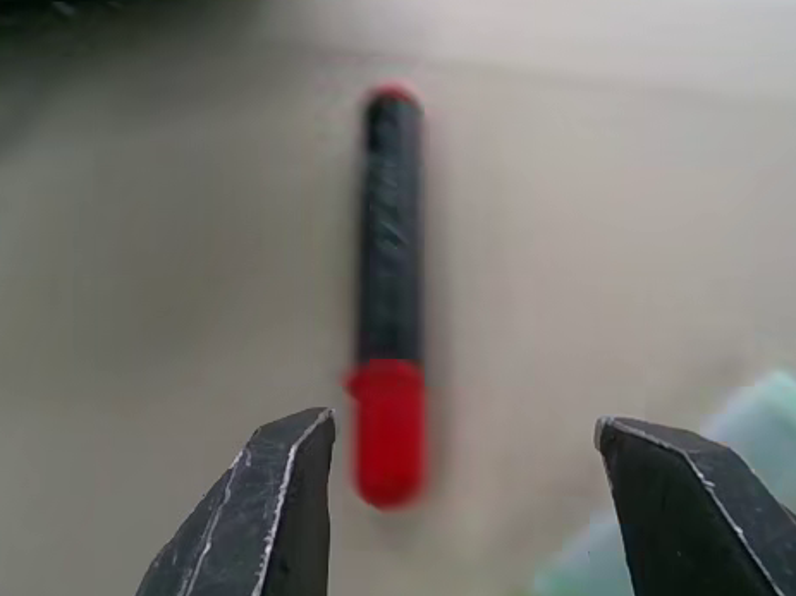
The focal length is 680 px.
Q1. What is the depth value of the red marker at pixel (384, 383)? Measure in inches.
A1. Somewhere near 6.2 in.

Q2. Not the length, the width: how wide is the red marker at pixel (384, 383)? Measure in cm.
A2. 1.5 cm wide.

